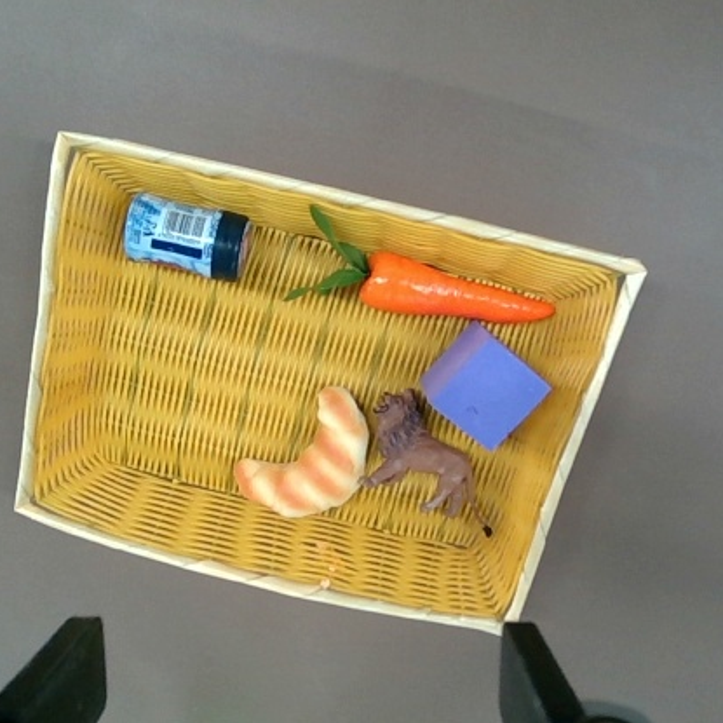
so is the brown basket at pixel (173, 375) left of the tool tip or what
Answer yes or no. Yes.
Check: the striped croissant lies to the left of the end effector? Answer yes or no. Yes.
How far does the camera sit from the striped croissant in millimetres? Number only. 511
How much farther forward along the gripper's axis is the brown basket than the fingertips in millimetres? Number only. 371
